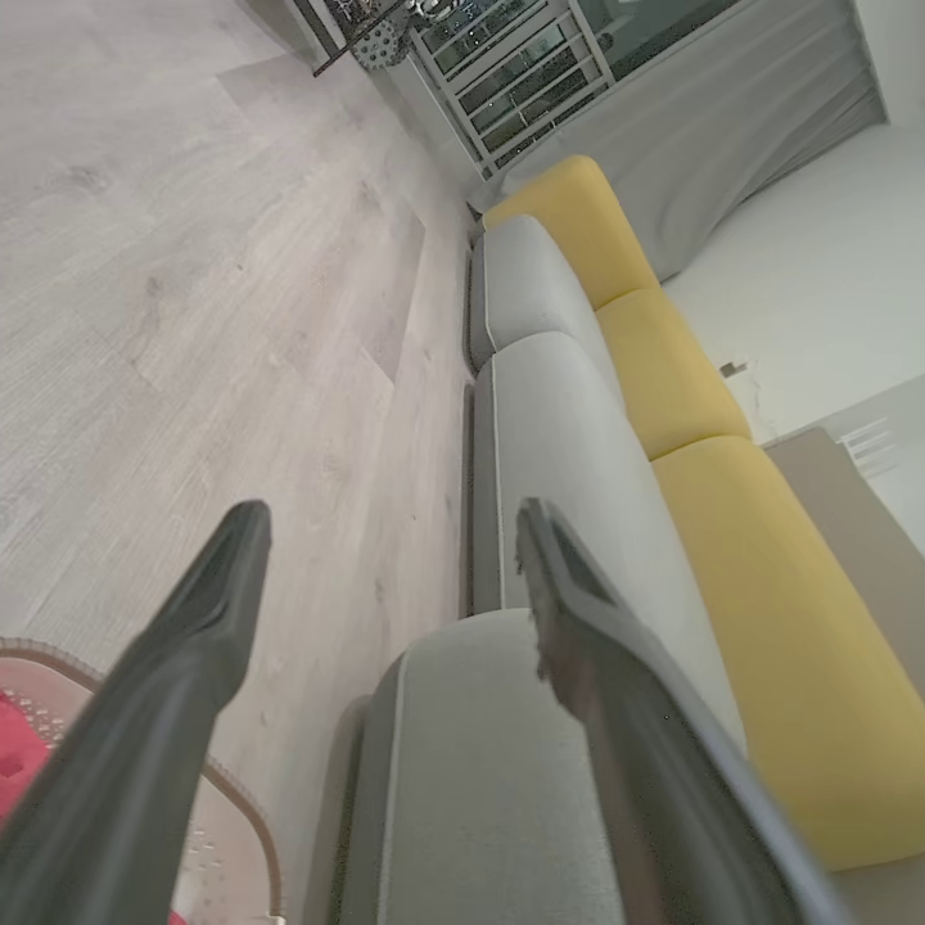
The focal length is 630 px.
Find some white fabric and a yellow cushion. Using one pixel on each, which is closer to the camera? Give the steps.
White fabric: pixel (564, 438), depth ≈ 140.5 cm
Yellow cushion: pixel (851, 749), depth ≈ 116.5 cm
Compare the depths: 116.5 < 140.5
Closer: yellow cushion
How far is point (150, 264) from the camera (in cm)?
90.7
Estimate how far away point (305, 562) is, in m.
0.891
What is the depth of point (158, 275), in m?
0.911
